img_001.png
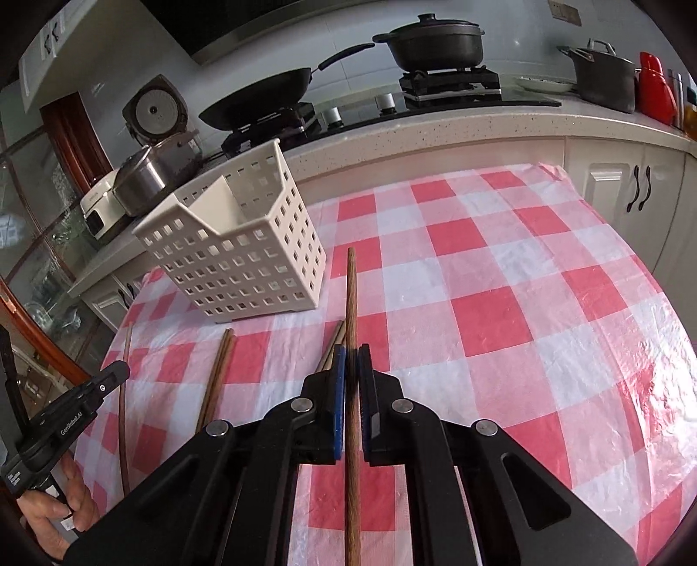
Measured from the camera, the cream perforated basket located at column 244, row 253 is 21 cm away.
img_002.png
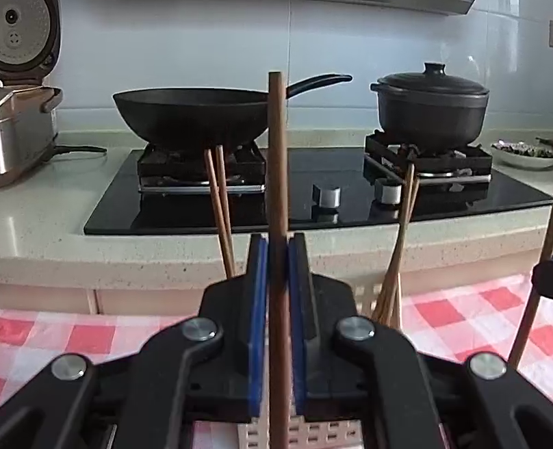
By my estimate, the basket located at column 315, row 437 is 33 cm from the camera.
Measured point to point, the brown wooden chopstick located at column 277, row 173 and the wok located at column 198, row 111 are 52 cm apart.
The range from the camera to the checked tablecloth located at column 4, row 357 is 41 cm.
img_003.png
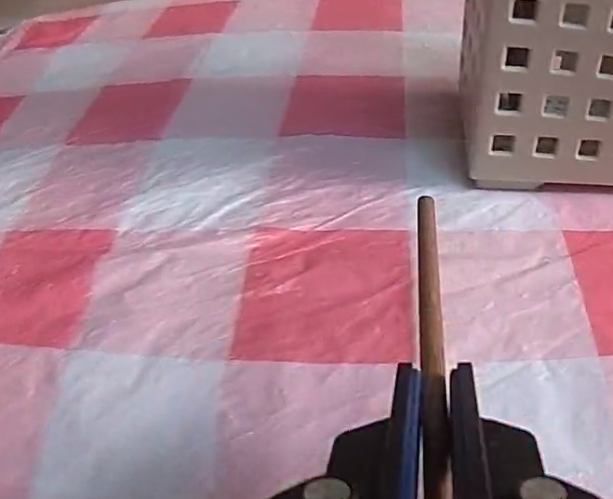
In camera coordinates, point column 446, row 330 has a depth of 17 cm.
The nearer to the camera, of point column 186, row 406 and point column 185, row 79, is point column 186, row 406.
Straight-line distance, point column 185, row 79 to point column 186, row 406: 20 cm.
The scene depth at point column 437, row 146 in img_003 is 24 cm.
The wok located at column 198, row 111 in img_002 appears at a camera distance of 61 cm.
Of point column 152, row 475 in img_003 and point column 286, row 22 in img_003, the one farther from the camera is point column 286, row 22 in img_003.
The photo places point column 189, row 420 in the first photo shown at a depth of 20 cm.
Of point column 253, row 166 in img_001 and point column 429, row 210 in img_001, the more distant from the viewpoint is point column 429, row 210 in img_001.
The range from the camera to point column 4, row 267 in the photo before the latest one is 45 cm.
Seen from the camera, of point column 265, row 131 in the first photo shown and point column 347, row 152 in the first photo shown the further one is point column 265, row 131 in the first photo shown.
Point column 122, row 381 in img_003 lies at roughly 17 cm from the camera.
